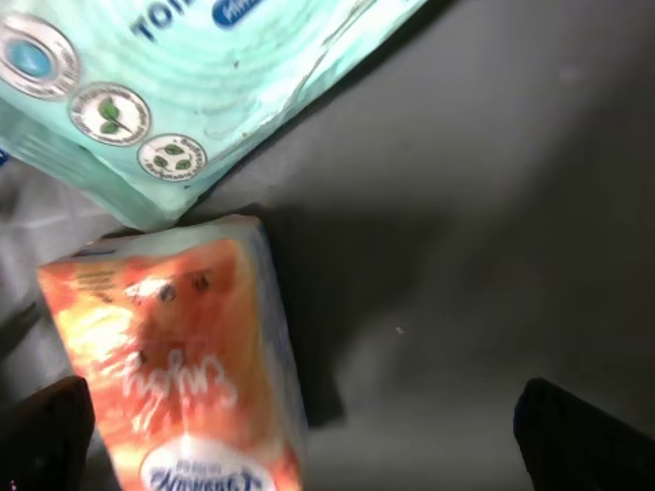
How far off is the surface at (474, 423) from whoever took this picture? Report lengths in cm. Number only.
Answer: 13.6
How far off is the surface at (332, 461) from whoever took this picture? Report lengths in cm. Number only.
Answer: 14.2
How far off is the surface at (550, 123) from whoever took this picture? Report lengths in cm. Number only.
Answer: 11.2
